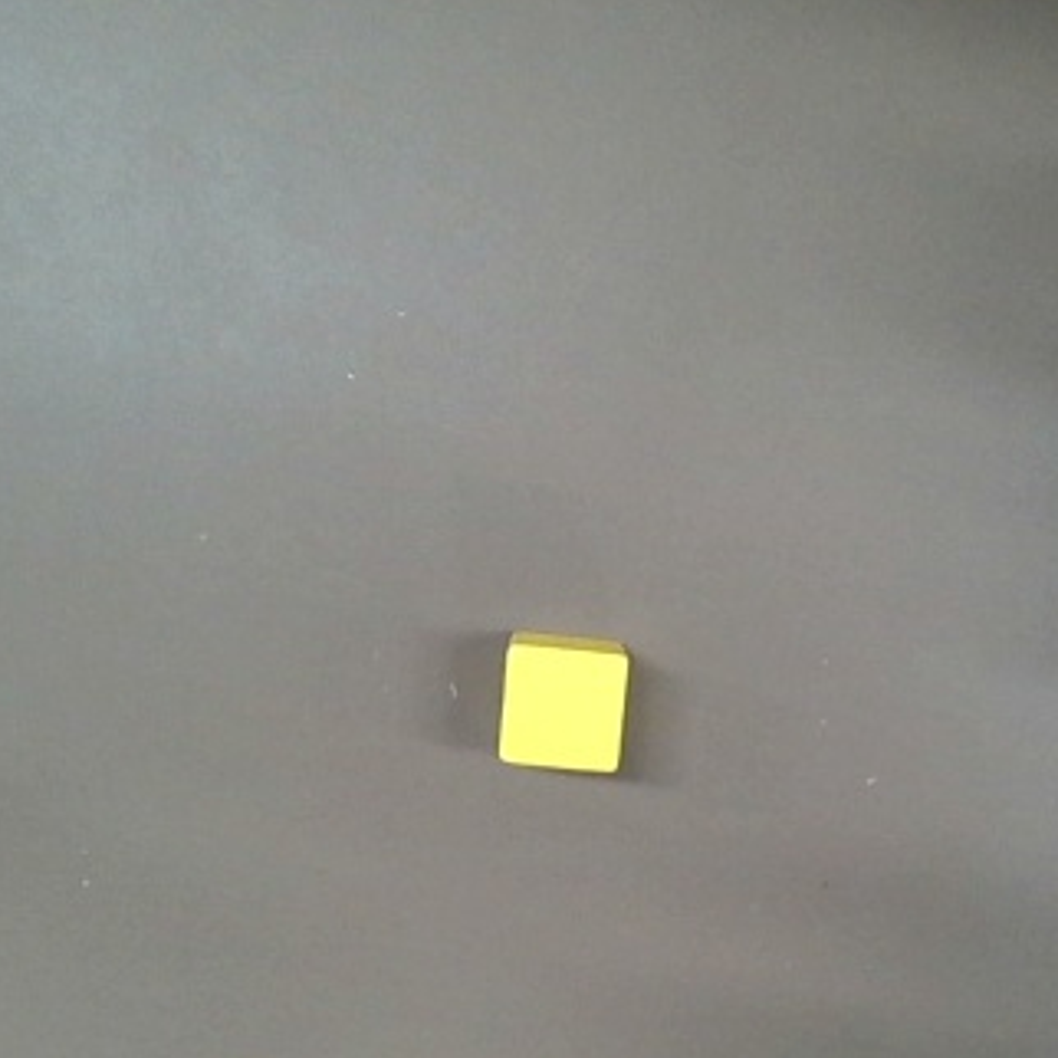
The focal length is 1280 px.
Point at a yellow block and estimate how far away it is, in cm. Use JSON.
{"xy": [566, 685], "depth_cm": 51.8}
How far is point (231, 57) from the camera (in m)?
0.526
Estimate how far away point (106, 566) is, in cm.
56.1
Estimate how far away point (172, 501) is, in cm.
55.6
